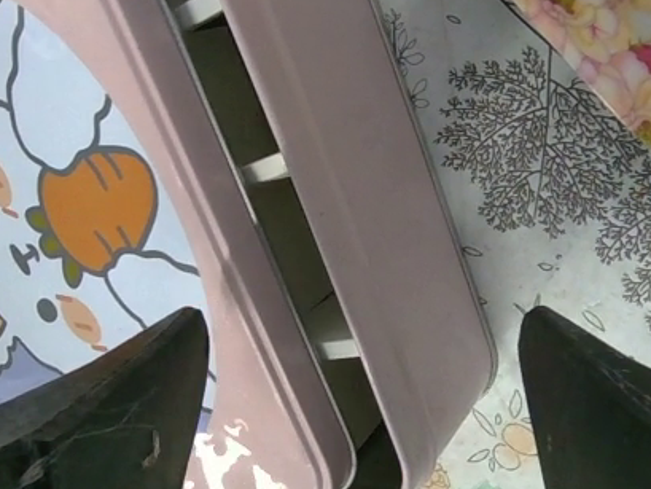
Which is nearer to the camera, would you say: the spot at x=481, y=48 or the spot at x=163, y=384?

spot at x=163, y=384

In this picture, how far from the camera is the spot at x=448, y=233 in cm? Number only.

19.5

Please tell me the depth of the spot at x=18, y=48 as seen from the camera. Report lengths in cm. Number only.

16.1

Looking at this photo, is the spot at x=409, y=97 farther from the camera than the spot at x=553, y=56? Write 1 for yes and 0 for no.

1

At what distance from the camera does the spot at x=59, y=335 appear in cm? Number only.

20.4

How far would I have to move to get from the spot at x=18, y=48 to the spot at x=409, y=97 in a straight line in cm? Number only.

9.8

